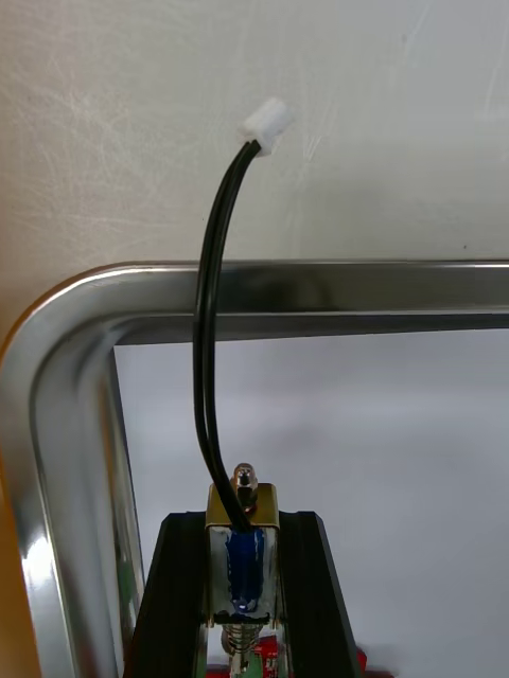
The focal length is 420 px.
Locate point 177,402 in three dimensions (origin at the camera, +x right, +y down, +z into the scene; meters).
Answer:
(-0.021, 0.023, 0.131)

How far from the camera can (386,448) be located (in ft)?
0.462

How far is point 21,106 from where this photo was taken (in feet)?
0.357

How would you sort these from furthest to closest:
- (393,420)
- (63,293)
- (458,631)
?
(458,631) → (393,420) → (63,293)

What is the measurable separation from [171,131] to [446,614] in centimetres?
20.2

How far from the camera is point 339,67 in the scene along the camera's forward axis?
11.1 centimetres

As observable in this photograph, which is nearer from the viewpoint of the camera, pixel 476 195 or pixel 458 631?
pixel 476 195

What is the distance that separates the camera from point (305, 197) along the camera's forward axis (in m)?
0.119

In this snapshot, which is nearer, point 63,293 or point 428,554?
point 63,293

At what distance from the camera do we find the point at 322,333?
0.417 ft

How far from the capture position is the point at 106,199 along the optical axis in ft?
0.381

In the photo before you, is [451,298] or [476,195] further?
[476,195]

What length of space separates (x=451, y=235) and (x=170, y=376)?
0.313 feet

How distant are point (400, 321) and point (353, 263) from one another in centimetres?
4.1

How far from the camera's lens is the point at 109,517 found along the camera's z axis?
0.434 feet

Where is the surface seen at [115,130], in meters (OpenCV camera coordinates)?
(-0.035, -0.053, 0.112)

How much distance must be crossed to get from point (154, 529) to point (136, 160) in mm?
120

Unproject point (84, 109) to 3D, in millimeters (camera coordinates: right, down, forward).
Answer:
(-43, -58, 110)

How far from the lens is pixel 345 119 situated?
0.115 m

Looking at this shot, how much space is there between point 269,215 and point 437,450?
9.8cm

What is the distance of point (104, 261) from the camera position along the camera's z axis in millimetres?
121

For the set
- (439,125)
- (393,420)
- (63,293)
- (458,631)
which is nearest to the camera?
(63,293)
